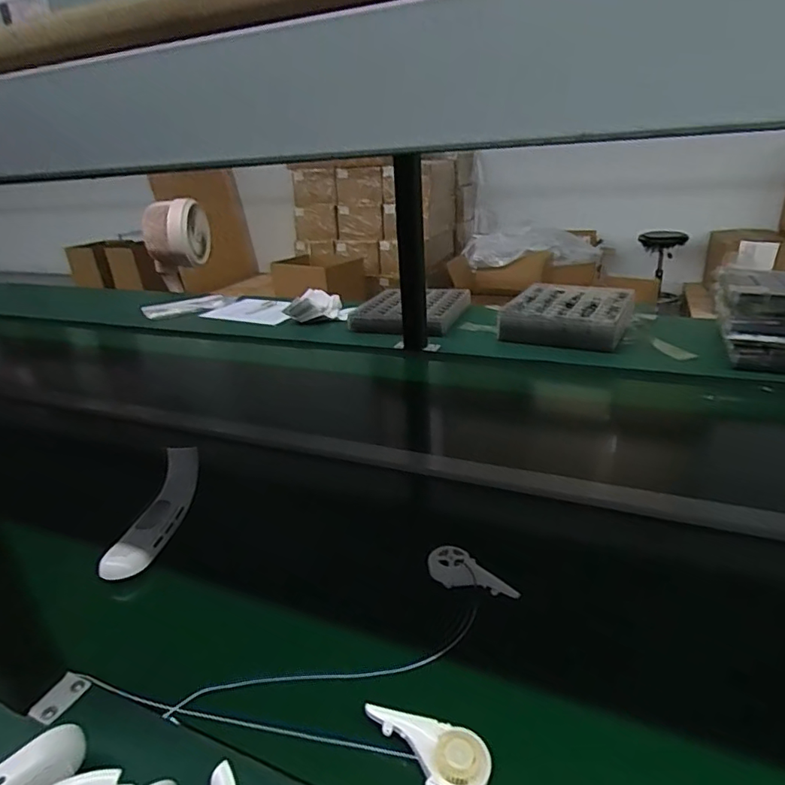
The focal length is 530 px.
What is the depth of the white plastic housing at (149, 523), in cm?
64.8
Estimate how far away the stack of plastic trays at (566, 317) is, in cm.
123.3
